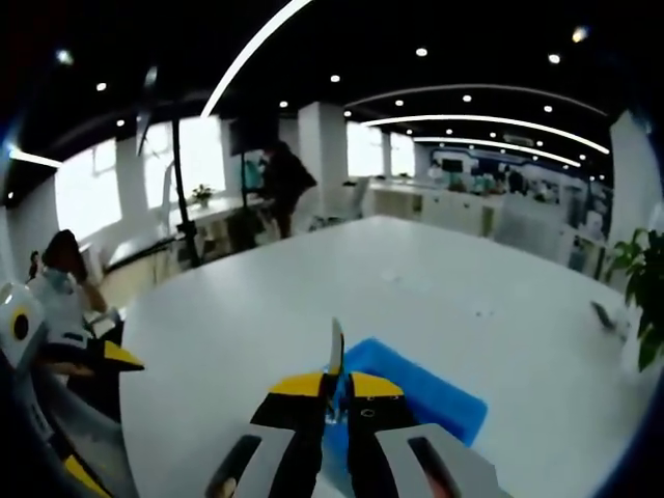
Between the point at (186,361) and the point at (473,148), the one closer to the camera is the point at (186,361).
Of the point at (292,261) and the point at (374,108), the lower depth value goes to the point at (292,261).
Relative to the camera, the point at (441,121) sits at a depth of 4.140m.
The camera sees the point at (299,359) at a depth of 0.292m.
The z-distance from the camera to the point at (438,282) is 0.474m.
